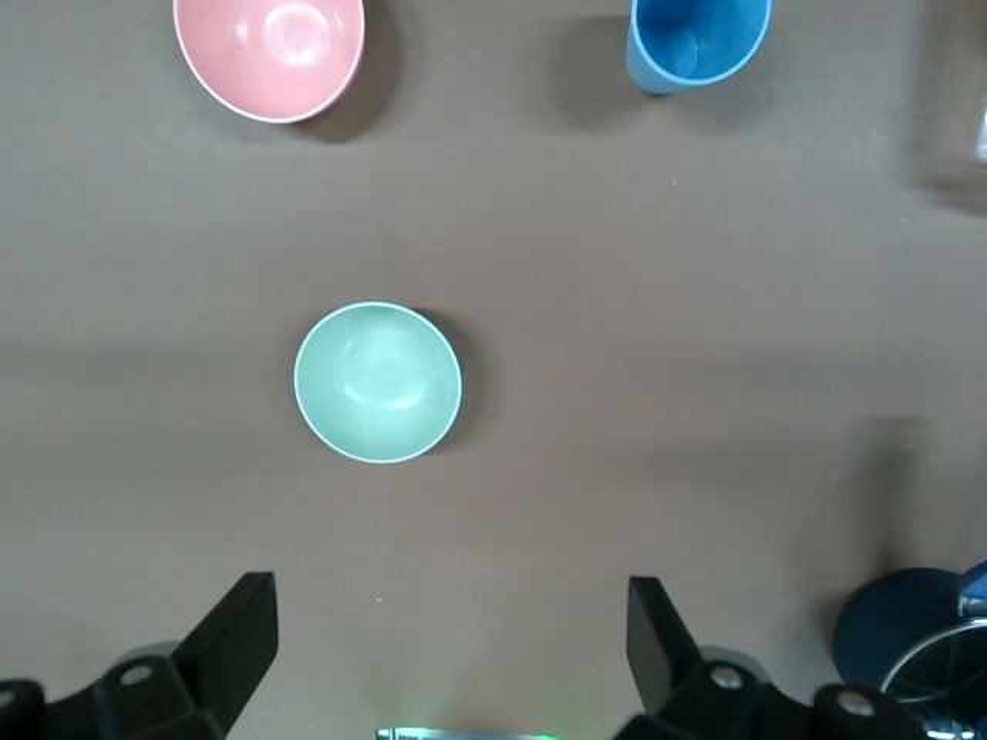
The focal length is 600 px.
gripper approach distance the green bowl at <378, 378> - 14.8 inches.
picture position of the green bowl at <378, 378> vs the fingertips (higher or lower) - Higher.
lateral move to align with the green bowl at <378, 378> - Left 3.6 inches.
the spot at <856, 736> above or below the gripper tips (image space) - Below.
